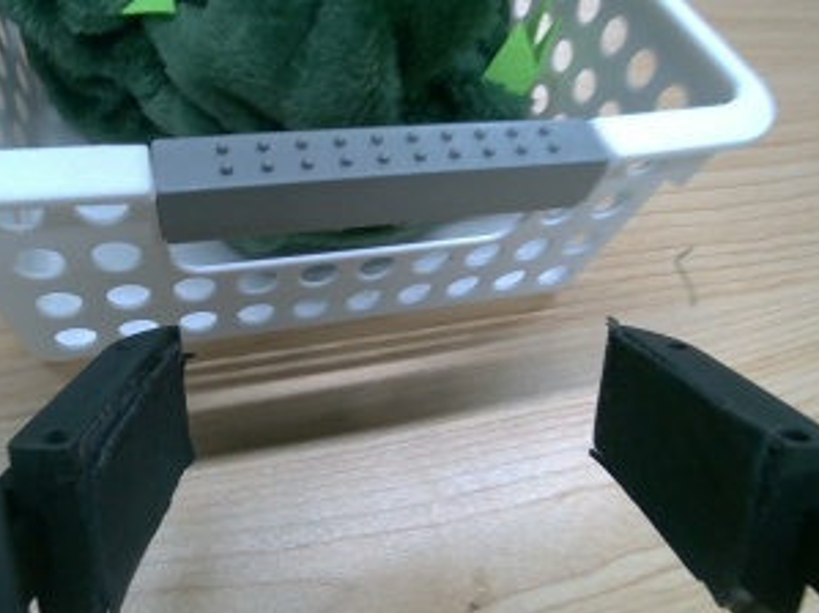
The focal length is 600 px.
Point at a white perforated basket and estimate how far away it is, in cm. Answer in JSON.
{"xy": [91, 269], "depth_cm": 11.6}
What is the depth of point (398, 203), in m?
0.105
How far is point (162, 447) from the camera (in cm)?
8.8
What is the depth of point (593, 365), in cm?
17.3
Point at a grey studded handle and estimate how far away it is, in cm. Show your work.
Pixel: (382, 176)
Endpoints: (156, 192), (607, 158)
Apparent span = √((607 - 156)² + (192 - 158)²) = 452 px
Real span ≈ 7.9 cm
Depth = focal length × real span / apparent span = 600 × 7.9 / 452 = 10.5 cm
